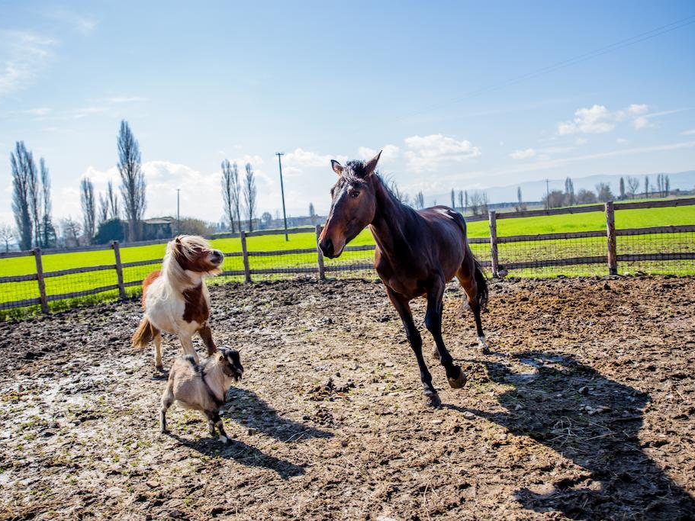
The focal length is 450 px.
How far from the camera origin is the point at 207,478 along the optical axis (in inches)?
130

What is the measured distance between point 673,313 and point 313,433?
5.49 metres

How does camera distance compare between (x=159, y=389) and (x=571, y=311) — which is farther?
(x=571, y=311)

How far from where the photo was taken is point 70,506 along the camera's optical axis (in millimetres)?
3088

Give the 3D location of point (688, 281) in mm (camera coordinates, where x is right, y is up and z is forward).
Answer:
(6203, -390, 8123)

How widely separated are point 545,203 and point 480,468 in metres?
65.9

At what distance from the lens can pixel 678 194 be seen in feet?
204

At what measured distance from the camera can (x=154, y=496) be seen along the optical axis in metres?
3.12

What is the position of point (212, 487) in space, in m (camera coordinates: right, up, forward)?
(-0.96, -1.62, 3.17)

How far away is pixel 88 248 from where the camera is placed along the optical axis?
13063 mm

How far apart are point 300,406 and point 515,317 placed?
399cm

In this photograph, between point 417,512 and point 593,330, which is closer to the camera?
point 417,512

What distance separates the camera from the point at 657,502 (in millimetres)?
2550

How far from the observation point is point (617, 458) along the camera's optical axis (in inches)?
120

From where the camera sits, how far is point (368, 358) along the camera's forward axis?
5.71 metres

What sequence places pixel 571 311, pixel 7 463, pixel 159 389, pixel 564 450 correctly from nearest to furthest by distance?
pixel 564 450, pixel 7 463, pixel 159 389, pixel 571 311

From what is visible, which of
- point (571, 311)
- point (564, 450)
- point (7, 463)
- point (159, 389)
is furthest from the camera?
point (571, 311)

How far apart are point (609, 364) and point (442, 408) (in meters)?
2.00

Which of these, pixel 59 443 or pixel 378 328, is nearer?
pixel 59 443

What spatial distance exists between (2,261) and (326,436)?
130ft

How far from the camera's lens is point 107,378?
19.2 feet

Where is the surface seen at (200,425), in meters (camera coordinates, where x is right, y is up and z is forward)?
(-1.40, -1.57, 4.24)

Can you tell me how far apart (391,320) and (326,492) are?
473 centimetres
